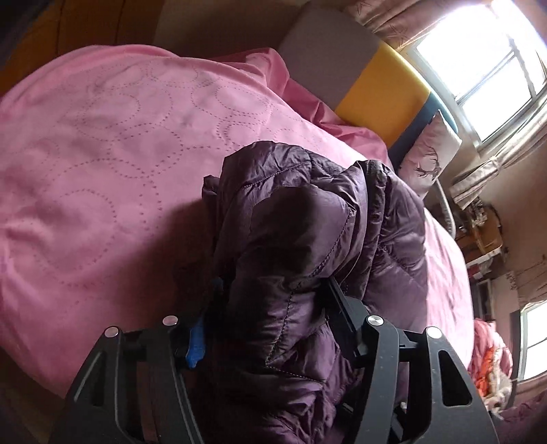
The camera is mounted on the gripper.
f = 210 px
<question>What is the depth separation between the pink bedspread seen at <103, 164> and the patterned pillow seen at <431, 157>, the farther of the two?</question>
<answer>26.0 in.</answer>
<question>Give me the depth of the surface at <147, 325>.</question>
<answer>5.9 in.</answer>
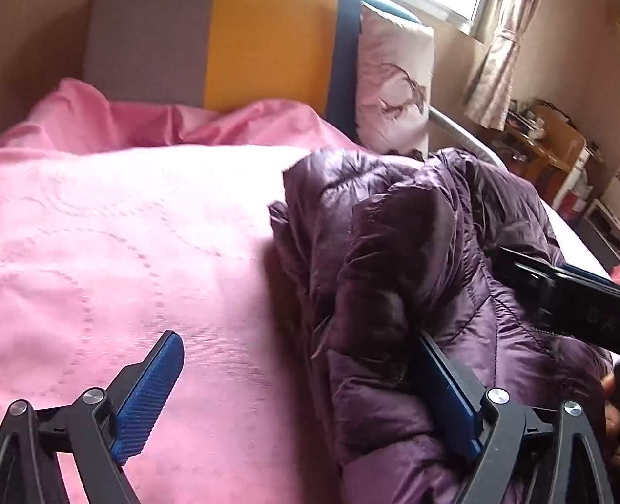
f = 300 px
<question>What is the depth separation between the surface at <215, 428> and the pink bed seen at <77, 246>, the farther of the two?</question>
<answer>2.0 in.</answer>
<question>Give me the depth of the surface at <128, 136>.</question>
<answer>26.1 in.</answer>
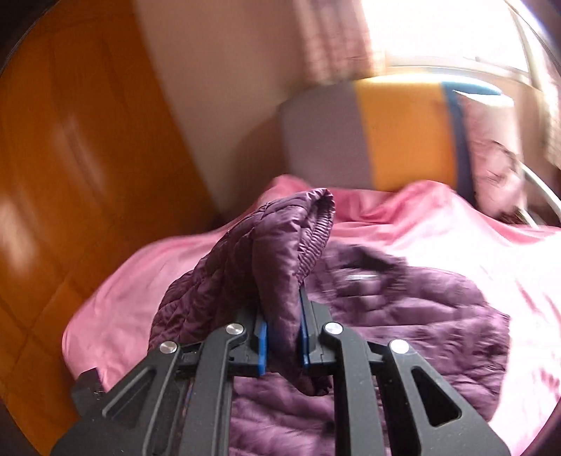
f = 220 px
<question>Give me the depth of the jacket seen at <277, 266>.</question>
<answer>3.3 in.</answer>
